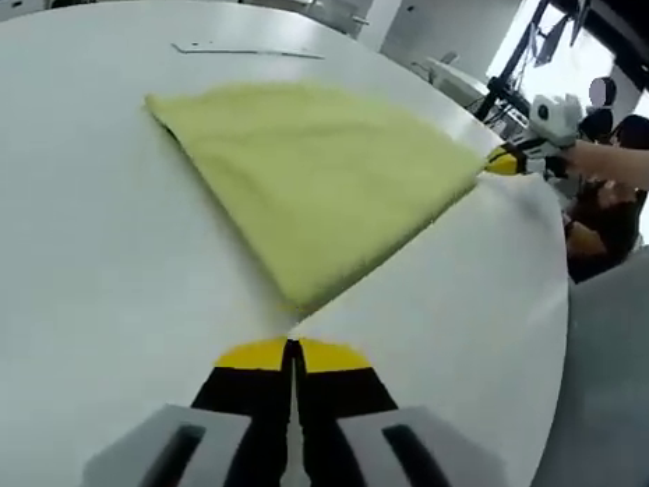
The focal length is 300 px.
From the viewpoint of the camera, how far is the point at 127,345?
0.098 meters

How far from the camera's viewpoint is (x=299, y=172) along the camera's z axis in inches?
8.34

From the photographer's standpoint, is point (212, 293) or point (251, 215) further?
point (251, 215)

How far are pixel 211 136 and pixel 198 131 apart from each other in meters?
0.011

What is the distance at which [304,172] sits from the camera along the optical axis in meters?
0.215

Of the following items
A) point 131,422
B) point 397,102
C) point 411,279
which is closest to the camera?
point 131,422

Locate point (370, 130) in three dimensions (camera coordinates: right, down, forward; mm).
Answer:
(53, -124, 309)

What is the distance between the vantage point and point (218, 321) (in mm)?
124

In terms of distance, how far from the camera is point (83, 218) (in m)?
0.120

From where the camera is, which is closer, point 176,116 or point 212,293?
point 212,293

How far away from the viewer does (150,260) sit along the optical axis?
0.417ft

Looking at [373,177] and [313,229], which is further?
[373,177]

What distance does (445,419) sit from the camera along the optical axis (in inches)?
5.25

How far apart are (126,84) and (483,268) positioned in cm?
38.2

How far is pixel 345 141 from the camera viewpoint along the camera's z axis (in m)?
0.269

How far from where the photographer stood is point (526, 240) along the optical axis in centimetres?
32.0

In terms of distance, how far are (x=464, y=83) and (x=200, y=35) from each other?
6.849 ft

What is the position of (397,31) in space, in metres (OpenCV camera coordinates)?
(1.370, -3.553, 3.983)

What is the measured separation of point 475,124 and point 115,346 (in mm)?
799

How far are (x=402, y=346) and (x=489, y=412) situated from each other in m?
0.083

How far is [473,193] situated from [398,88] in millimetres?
334

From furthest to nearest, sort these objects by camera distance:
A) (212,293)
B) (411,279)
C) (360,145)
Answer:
(360,145)
(411,279)
(212,293)

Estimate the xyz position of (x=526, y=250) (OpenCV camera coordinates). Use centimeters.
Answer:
(25.2, 1.5, 30.3)
